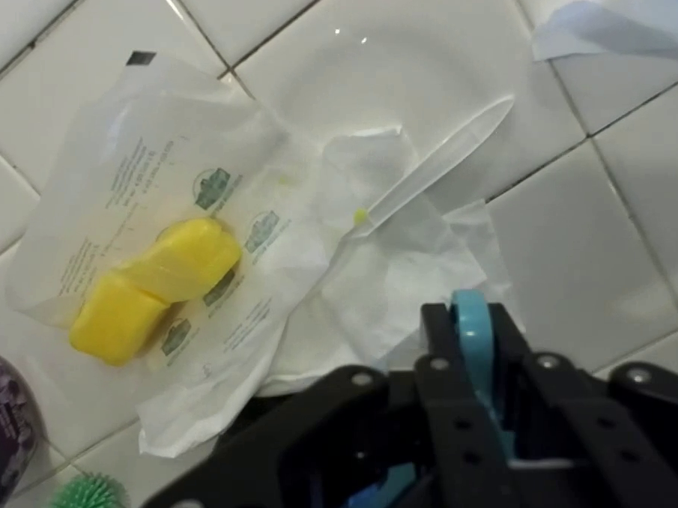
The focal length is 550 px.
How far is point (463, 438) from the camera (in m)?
0.09
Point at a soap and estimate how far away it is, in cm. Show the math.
Pixel: (122, 312)
Endpoints: (85, 302), (146, 340)
Size in pixels = √((146 - 85)² + (340 - 302)²) = 72 px
Physical size ≈ 3.2 cm
Depth = focal length × physical size / size in pixels = 550 × 3.2 / 72 = 24.4 cm
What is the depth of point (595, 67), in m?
0.23
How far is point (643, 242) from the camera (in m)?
0.26
